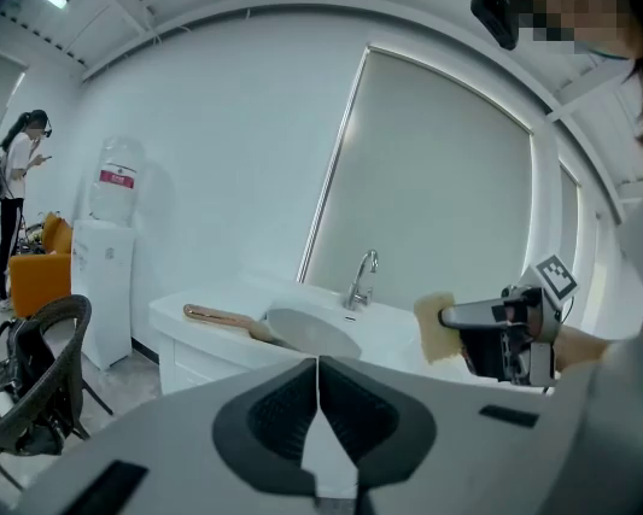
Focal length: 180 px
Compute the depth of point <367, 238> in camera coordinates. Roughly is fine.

944 mm

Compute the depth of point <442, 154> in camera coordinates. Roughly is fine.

955 mm

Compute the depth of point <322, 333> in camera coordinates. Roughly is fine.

620 mm

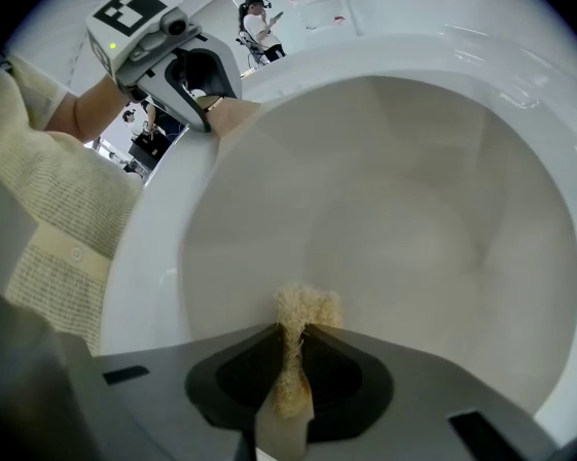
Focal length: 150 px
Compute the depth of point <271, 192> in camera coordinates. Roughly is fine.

140 mm

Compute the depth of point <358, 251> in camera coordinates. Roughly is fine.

132 mm

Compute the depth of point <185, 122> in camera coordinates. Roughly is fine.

133 mm

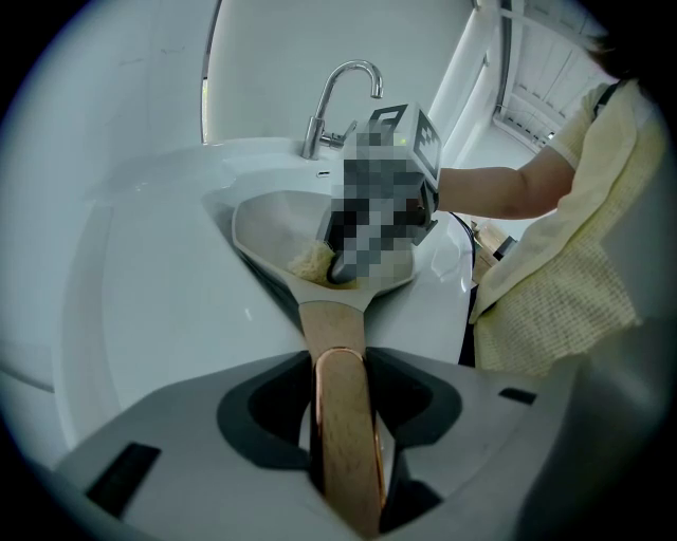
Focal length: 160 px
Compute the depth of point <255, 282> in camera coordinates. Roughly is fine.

132 mm

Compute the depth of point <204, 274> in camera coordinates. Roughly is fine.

122 mm

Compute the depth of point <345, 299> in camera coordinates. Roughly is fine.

137 mm

